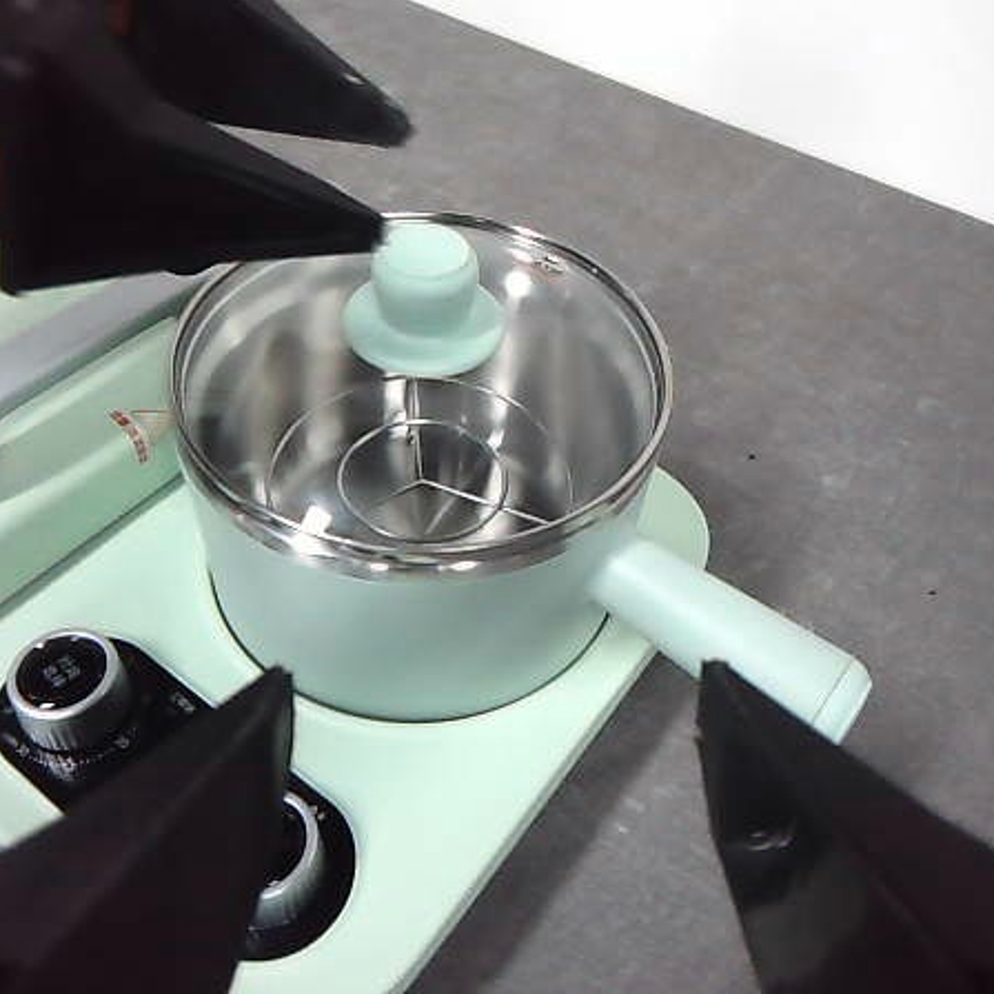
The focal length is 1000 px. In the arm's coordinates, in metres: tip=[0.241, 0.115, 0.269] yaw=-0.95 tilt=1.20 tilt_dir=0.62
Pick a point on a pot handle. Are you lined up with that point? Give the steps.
Pot handle: pixel (682, 606)
Spot straight below the gripper: below the image
Offset right in the image ≈ 0.058 m
Offset up in the image ≈ 0.119 m
Image right, in the arm's axes = (cos(yaw), sin(yaw)) = (cos(-0.95), sin(-0.95)) = (0.582, -0.813)
Image up, in the arm's axes = (-sin(yaw), cos(yaw)) = (0.813, 0.582)
Move = offset right · image right + offset up · image up = 0.058 · (0.582, -0.813) + 0.119 · (0.813, 0.582) = (0.131, 0.022) m
Target = tip + move = (0.241, 0.115) + (0.131, 0.022) = (0.372, 0.137) m
Length of the move = √(0.131² + 0.022²) = 0.133 m
Lined up (within 0.02 m)? 0.133 ≥ 0.02, so no
